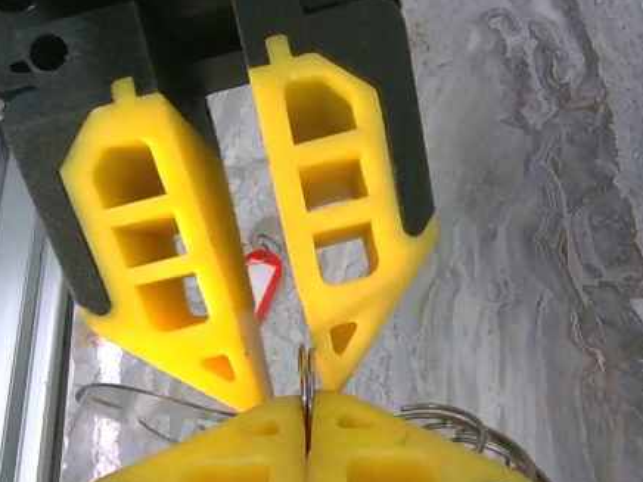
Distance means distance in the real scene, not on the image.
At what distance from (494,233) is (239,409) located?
9.38 inches

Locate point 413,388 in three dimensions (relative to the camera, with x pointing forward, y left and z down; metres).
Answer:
(0.279, -0.043, 0.070)

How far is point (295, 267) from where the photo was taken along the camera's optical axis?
0.099 metres

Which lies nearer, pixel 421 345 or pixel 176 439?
pixel 176 439

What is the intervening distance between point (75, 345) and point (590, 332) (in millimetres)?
256

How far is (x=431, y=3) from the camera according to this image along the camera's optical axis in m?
0.396

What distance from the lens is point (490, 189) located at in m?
0.329

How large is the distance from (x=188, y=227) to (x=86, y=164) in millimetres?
20

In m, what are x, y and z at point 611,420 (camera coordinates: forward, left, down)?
(0.274, -0.133, 0.083)

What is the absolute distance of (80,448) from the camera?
265mm

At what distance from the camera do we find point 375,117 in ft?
0.310

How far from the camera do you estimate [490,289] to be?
30.2 centimetres

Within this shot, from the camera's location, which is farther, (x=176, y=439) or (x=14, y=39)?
(x=176, y=439)

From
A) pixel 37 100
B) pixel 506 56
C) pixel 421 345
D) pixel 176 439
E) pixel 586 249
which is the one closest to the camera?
pixel 37 100

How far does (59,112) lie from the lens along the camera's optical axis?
91mm

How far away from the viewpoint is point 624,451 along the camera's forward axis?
0.268 m

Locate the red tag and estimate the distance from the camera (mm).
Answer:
[264, 280], 297 mm

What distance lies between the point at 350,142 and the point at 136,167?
0.126 feet
